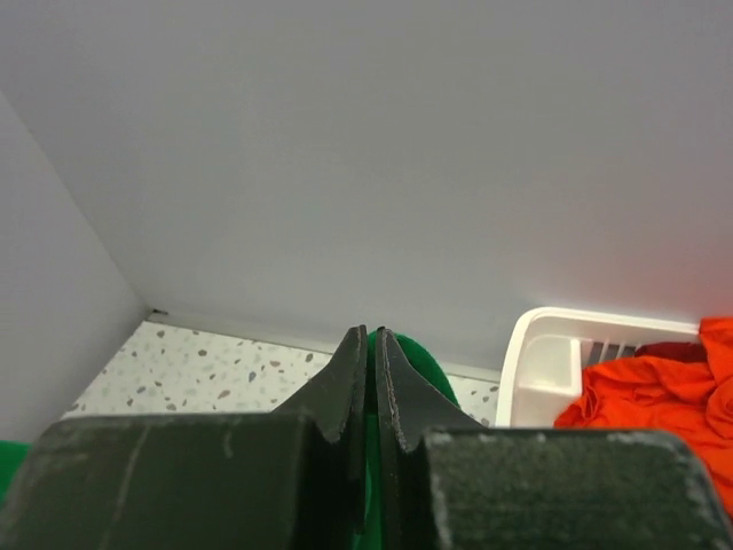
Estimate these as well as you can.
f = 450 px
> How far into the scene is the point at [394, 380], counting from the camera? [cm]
9.5 centimetres.
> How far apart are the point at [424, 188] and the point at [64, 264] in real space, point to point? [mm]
644 millimetres.
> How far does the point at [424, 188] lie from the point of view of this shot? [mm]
549 millimetres.
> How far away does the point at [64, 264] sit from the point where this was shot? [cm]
77.2 centimetres.
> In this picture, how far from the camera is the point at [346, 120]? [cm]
51.8 centimetres.
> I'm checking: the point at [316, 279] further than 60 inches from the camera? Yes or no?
No.
